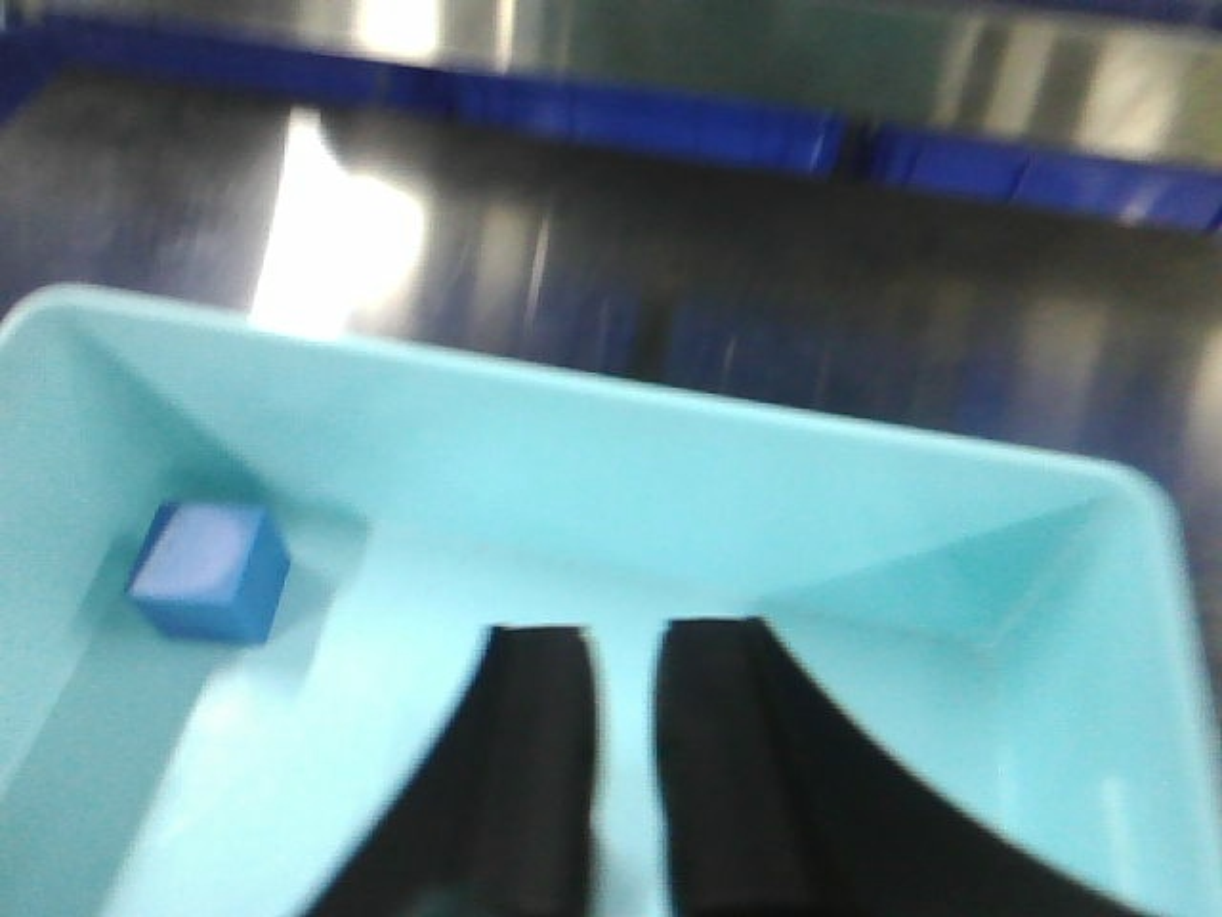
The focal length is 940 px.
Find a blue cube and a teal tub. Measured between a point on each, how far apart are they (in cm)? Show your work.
Blue cube: pixel (212, 568), depth ≈ 30.9 cm
Teal tub: pixel (573, 467), depth ≈ 29.2 cm
Gap across the image ≈ 12.3 cm
Depth gap = 30.9 - 29.2 = 1.7 cm
Total distance = √(gap across the image² + depth gap²) = √(12.3² + 1.7²) = 12.4 cm
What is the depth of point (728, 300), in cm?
45.1
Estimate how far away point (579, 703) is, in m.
0.09
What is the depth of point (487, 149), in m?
0.52
